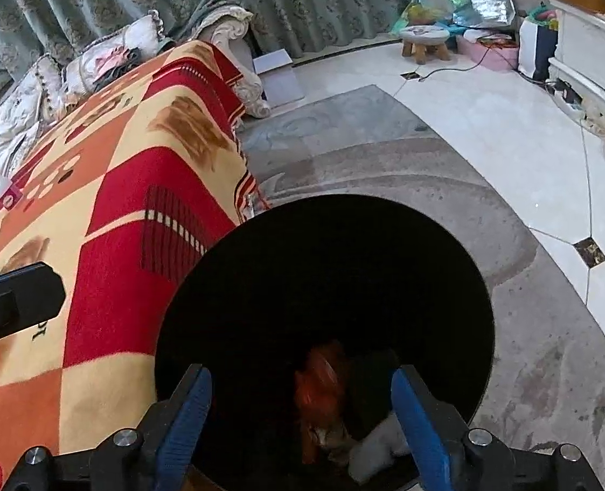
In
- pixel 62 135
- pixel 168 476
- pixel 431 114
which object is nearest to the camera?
pixel 168 476

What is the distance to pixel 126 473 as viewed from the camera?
56 millimetres

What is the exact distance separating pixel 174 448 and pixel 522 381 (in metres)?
0.653

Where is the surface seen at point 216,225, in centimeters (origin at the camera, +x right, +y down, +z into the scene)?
(-10.5, -2.5, 40.0)

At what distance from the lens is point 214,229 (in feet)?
1.273

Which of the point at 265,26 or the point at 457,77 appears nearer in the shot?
the point at 457,77

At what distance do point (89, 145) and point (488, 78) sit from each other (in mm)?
1559

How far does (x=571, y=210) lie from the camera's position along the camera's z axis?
698 mm

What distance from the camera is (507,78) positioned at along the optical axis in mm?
1199

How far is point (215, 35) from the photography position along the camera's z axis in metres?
1.061

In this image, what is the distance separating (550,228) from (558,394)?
42.9 centimetres

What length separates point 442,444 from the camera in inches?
2.61

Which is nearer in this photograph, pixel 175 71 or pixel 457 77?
pixel 175 71

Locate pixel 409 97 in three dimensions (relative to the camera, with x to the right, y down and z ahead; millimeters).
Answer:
(433, -618, 1222)

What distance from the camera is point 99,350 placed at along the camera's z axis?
0.610 feet

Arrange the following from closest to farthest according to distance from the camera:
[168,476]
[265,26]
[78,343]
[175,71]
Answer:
[168,476], [78,343], [175,71], [265,26]

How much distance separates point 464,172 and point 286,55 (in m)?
1.002

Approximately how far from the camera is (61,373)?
7.18 inches

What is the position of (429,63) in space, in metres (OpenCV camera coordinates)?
(0.636, -0.946, 1.425)

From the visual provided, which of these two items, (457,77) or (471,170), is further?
(457,77)

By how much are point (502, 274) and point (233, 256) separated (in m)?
0.647

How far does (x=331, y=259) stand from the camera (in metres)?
0.255

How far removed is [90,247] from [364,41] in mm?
2153
